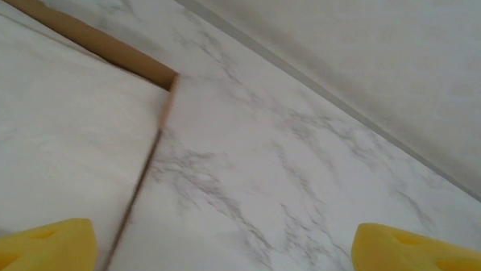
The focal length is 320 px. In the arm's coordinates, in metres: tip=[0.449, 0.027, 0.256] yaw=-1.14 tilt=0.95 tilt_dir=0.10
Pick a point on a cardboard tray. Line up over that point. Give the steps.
Cardboard tray: pixel (118, 53)
Going straight down, the gripper lands at: (122, 250)
Gap right in the picture ≈ -0.032 m
Gap up in the picture ≈ 0.190 m
Picture right, in the arm's axes = (cos(yaw), sin(yaw)) = (cos(-1.14), sin(-1.14)) = (0.418, -0.909)
Picture up, in the arm's axes = (-sin(yaw), cos(yaw)) = (0.909, 0.418)
Move = gap right × picture right + gap up × picture up = -0.032 × (0.418, -0.909) + 0.190 × (0.909, 0.418) = (0.159, 0.109) m
Goal = tip + move = (0.449, 0.027) + (0.159, 0.109) = (0.608, 0.136) m
Distance to move = √(0.159² + 0.109²) = 0.193 m
Lined up already (within 0.02 m)? 0.193 ≥ 0.02, so no
